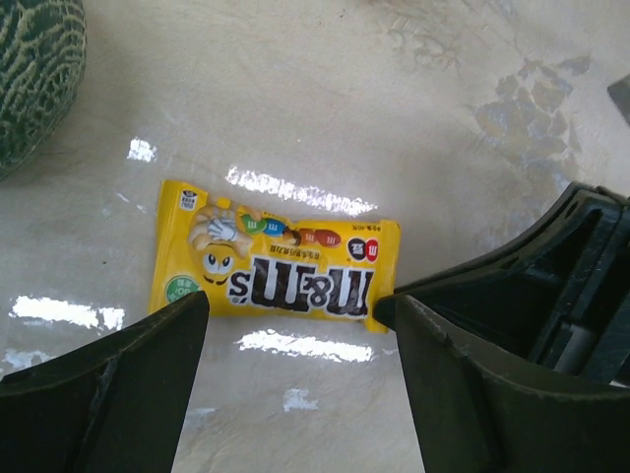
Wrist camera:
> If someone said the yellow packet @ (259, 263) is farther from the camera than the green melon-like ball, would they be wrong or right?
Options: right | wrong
right
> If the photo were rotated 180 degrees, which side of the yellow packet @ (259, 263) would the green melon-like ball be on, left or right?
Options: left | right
right
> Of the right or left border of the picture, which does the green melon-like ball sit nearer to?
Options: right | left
left
